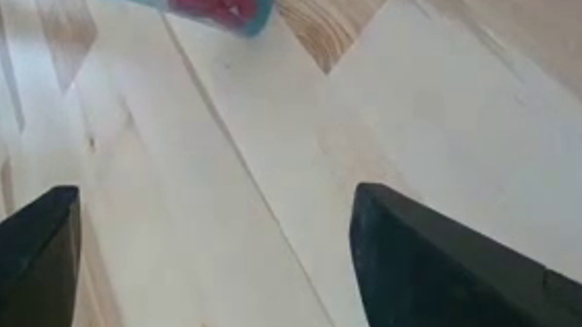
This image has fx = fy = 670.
**Question:** What's the camera depth reading for the point at 3,1?
[a] 464 millimeters
[b] 297 millimeters
[c] 723 millimeters
**Answer:** [a] 464 millimeters

**Question:** Report the depth value at the point at 245,85.
[a] 394 millimeters
[b] 145 millimeters
[c] 239 millimeters
**Answer:** [c] 239 millimeters

**Question:** So is the point at 550,295 further from the camera than 200 millimeters, would you say?
[a] Yes
[b] No
**Answer:** [b] No

**Question:** What's the z-distance of the point at 410,264 from the camera?
[a] 91 millimeters
[b] 141 millimeters
[c] 220 millimeters
**Answer:** [a] 91 millimeters

**Question:** distance the point at 245,85 and the point at 422,192
[a] 84 millimeters
[b] 123 millimeters
[c] 181 millimeters
**Answer:** [a] 84 millimeters

**Question:** depth of the point at 336,321
[a] 763 millimeters
[b] 385 millimeters
[c] 98 millimeters
[d] 194 millimeters
**Answer:** [d] 194 millimeters

**Question:** Let me know the depth of the point at 422,192.
[a] 342 millimeters
[b] 180 millimeters
**Answer:** [b] 180 millimeters

